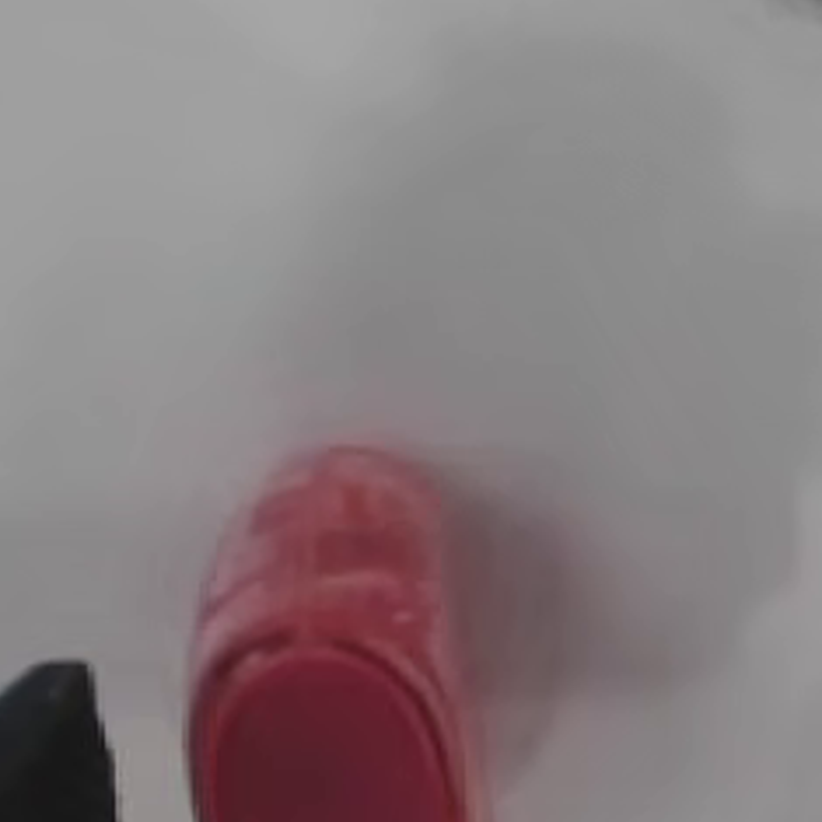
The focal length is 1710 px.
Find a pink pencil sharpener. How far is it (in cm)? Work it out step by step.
Position in the image: (344, 729)
Opposite edges: (187, 744), (471, 703)
Span in the image = √((471 − 187)² + (744 − 703)²) = 287 px
True span ≈ 2.0 cm
Depth = focal length × true span ÷ span in the image = 1710 × 2.0 ÷ 287 = 11.9 cm
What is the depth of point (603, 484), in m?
0.150
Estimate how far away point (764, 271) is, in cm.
14.7
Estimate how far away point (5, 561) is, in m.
0.149
